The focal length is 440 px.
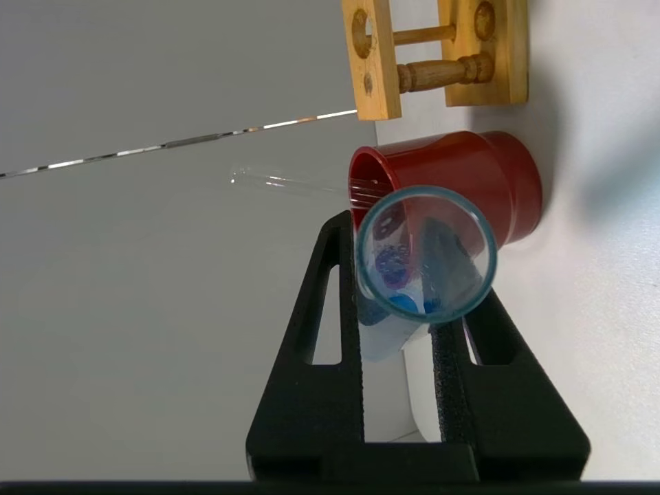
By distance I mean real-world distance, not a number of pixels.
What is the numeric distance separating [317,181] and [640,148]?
0.989 ft

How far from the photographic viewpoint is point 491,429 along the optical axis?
69 mm

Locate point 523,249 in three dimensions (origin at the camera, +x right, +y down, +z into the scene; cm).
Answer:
(12.5, 0.2, 27.9)

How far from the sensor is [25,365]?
408 mm

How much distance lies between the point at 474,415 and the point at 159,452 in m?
0.49

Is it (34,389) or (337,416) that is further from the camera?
(34,389)

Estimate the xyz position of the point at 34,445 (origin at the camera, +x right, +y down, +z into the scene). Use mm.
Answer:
(-281, 188, 432)

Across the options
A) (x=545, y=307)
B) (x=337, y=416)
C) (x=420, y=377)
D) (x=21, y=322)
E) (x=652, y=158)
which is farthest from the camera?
(x=420, y=377)

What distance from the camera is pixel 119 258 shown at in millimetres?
409

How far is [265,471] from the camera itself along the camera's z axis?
70 millimetres

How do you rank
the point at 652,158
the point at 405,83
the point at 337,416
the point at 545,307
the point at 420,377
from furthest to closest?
the point at 420,377 > the point at 545,307 > the point at 405,83 > the point at 652,158 > the point at 337,416

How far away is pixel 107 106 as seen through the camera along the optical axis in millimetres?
372

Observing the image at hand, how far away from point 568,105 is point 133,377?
43.6 cm

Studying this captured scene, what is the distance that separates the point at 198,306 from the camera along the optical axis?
1.465 ft

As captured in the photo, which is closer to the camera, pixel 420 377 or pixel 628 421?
pixel 628 421

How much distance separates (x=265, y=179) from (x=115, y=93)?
0.471ft

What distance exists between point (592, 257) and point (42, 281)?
42.2 centimetres

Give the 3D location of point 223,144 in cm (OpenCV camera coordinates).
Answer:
(-9.7, -9.5, 40.9)

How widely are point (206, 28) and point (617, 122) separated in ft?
1.07

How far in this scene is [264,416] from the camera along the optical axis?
7.4cm

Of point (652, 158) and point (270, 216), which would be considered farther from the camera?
point (270, 216)

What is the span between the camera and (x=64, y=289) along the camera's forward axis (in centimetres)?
40.1

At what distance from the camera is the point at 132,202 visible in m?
0.40
